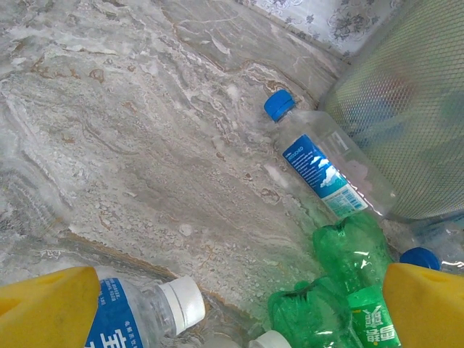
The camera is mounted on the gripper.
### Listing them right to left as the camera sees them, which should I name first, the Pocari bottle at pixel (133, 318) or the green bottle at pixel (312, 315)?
The green bottle

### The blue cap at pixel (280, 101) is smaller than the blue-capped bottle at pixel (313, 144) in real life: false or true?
True

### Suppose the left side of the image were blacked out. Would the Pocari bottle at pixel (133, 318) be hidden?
Yes

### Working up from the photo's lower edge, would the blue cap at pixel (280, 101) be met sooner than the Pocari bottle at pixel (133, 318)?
No

